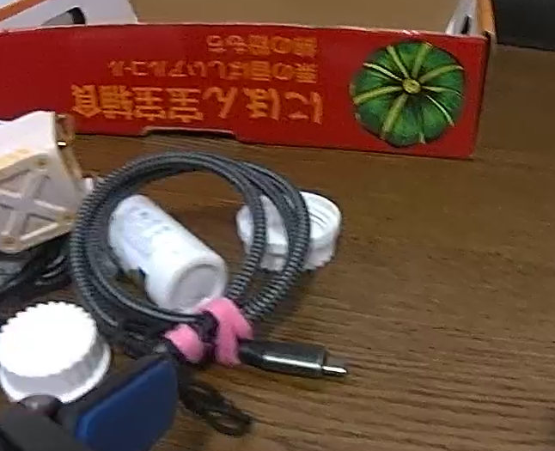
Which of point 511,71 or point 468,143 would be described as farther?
point 511,71

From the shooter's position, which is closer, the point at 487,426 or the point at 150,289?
the point at 487,426

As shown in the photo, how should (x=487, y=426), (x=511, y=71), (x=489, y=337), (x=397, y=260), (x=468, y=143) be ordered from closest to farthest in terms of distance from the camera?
(x=487, y=426), (x=489, y=337), (x=397, y=260), (x=468, y=143), (x=511, y=71)

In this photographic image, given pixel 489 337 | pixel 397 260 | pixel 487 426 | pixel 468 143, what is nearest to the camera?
pixel 487 426

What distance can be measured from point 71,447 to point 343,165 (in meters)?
0.272

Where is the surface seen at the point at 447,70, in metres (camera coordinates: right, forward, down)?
(0.084, 0.309, -0.079)

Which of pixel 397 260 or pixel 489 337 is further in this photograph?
pixel 397 260

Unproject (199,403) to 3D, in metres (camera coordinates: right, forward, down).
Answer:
(-0.025, 0.188, 0.054)

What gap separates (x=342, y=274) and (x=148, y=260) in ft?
0.256

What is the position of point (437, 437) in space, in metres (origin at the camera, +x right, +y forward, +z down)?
(0.047, 0.182, 0.065)

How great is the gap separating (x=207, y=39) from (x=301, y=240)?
15.4 centimetres

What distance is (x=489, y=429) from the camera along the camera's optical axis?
0.600 feet

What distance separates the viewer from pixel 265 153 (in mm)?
351

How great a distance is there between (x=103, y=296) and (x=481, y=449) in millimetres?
134

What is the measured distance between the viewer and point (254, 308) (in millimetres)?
211

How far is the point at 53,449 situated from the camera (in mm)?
78

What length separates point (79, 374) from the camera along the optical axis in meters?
0.198

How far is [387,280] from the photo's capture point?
0.822ft

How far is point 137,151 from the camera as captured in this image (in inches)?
14.26

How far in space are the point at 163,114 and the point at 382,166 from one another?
0.131 m

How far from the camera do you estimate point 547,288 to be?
0.787 ft

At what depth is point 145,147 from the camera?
0.367 meters

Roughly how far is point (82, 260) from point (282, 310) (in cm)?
7.6
